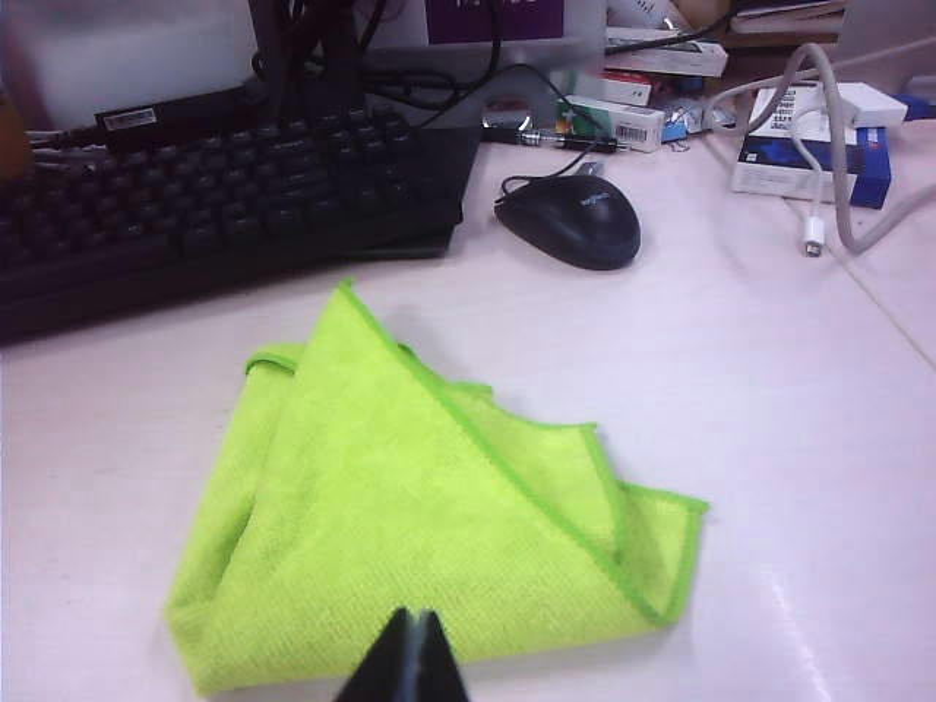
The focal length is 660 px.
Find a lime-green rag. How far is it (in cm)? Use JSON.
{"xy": [375, 489], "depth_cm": 23.6}
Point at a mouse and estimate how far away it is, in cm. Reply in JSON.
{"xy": [576, 218], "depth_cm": 39.8}
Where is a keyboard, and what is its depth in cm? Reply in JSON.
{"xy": [151, 227], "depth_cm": 39.0}
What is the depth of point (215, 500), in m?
0.258
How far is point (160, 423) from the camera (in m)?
0.315
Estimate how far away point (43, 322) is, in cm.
36.7
